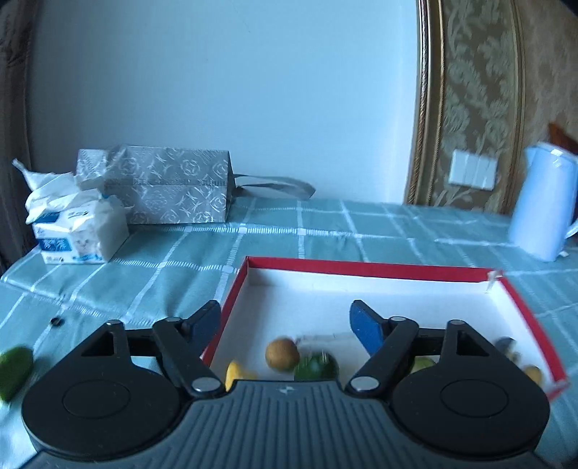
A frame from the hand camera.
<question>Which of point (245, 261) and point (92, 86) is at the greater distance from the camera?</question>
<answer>point (92, 86)</answer>
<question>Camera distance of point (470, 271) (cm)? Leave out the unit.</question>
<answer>27.3</answer>
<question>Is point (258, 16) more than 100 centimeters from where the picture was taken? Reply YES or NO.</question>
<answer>NO</answer>
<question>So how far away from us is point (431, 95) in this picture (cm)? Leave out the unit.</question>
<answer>51.6</answer>
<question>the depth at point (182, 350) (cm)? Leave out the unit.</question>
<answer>7.7</answer>
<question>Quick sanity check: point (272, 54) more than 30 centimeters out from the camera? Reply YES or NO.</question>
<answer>YES</answer>
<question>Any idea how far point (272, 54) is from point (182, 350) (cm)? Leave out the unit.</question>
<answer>68.6</answer>
